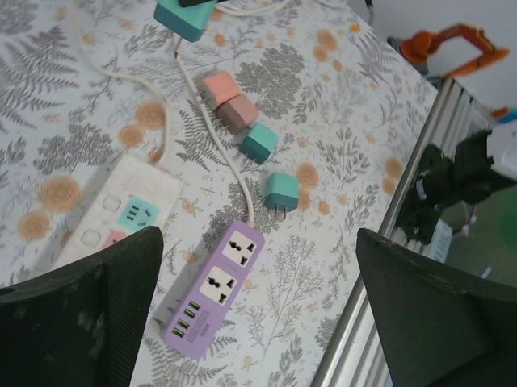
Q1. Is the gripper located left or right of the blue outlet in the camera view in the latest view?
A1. Right

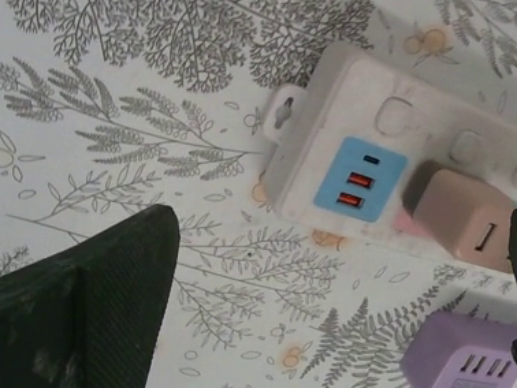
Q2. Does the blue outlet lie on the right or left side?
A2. Right

